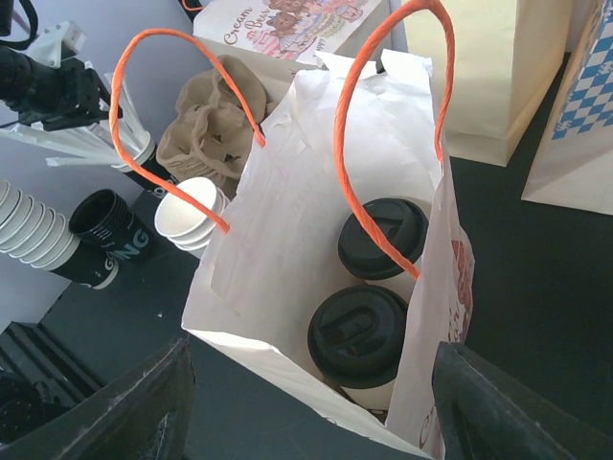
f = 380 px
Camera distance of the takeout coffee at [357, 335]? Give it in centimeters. Around 29 cm.
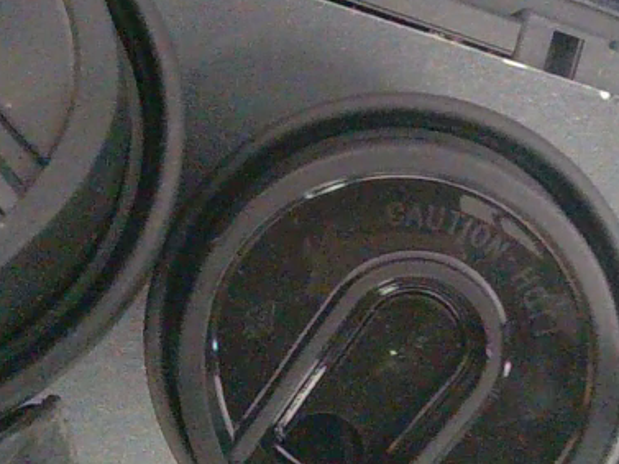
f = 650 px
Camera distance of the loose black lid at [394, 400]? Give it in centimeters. Around 11 cm.
